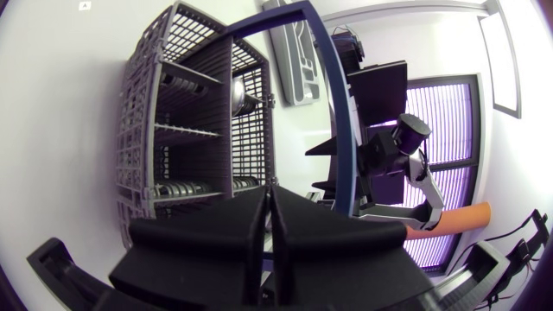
| closer one (the spot at column 150, row 7, the spot at column 430, row 91) | the spot at column 150, row 7 |
| the spot at column 209, row 151 z-depth | 16.2 cm |
| the spot at column 349, row 154 depth (from camera) | 11.6 cm |
| camera depth of the spot at column 434, row 111 | 183.9 cm |
| sensor-to-spot at column 249, row 18 distance | 16.3 cm |
| estimated depth of the spot at column 348, row 115 | 11.8 cm |
